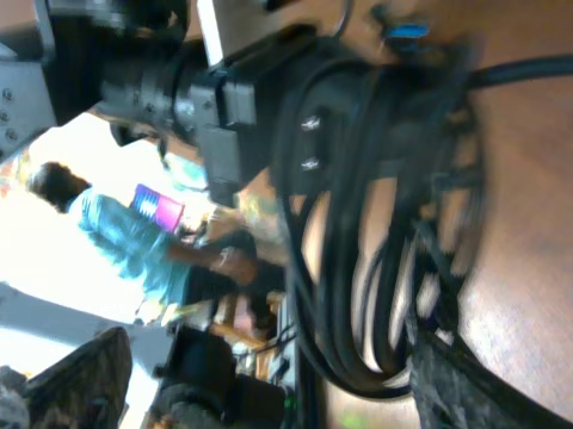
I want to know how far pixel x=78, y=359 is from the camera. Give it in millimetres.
From where the picture was taken, pixel x=78, y=359 is about 73 millimetres away.
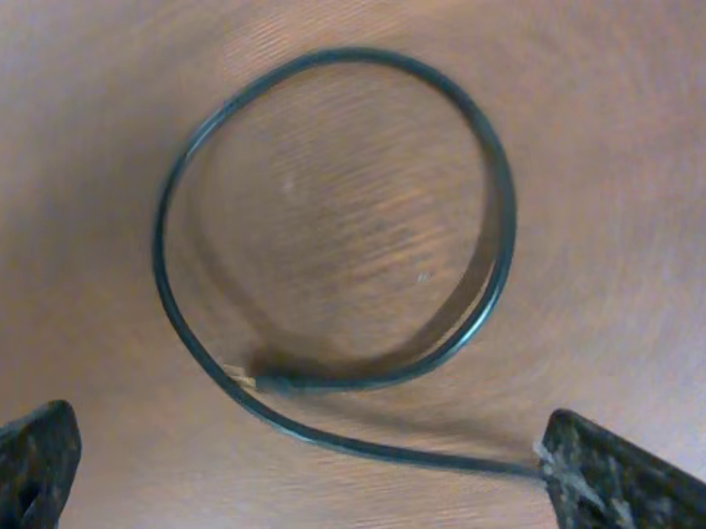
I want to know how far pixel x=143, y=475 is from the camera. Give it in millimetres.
From where the picture was taken, pixel x=143, y=475 is about 209 millimetres away.
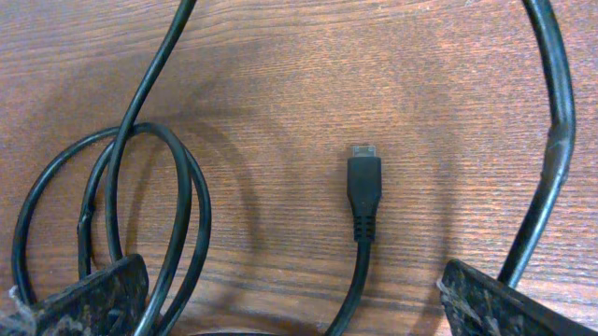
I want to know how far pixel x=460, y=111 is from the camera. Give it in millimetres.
From where the picture was taken, pixel x=460, y=111 is about 144 millimetres away.
